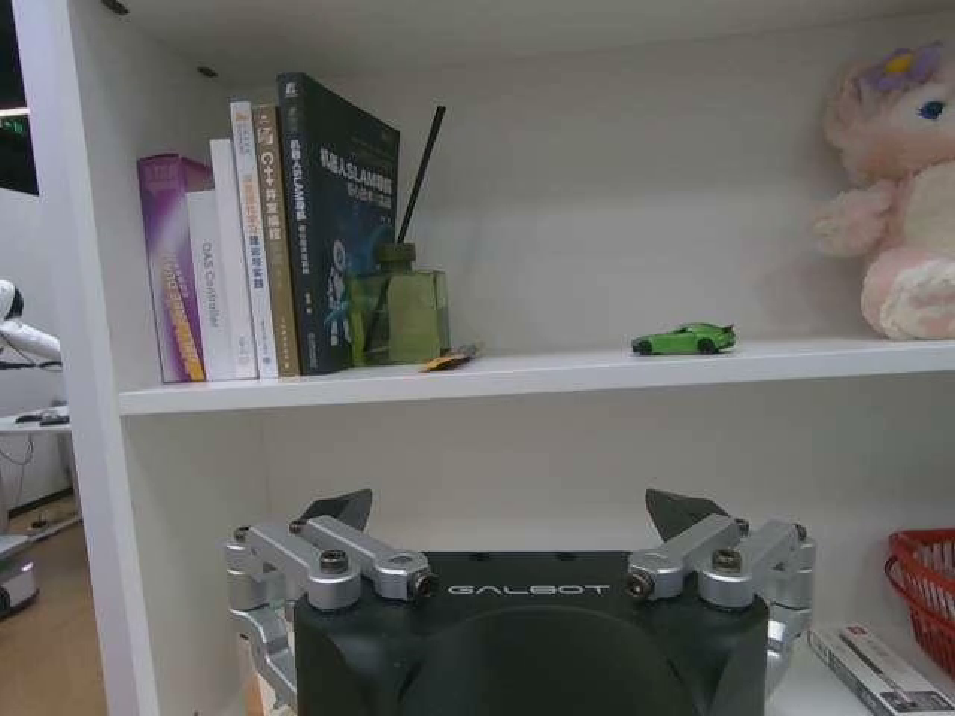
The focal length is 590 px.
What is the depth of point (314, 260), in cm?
50.6
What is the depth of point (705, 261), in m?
0.653
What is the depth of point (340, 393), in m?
0.460
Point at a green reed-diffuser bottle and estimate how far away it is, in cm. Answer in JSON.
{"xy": [396, 305], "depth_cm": 56.5}
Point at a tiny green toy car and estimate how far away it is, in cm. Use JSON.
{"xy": [708, 339], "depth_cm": 46.0}
